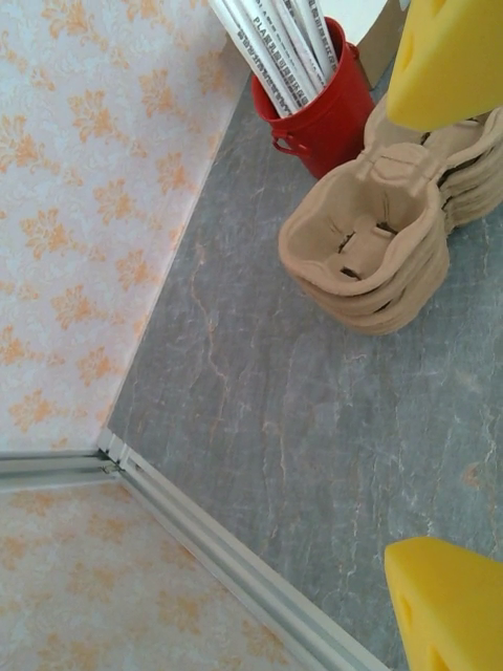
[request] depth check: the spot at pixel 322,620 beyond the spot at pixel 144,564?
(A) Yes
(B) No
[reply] B
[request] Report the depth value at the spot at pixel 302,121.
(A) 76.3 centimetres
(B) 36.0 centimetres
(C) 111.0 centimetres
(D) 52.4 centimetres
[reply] B
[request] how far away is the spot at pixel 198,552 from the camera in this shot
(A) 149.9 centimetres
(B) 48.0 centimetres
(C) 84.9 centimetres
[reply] B
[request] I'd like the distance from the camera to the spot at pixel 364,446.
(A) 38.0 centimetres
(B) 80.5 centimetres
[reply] A
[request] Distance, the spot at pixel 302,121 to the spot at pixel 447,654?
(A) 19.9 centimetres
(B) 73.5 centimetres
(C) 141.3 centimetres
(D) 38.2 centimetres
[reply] D
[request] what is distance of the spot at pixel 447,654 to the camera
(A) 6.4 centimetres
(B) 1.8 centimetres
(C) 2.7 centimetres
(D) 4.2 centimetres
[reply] A
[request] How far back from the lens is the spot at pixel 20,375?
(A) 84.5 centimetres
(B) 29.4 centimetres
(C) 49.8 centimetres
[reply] C
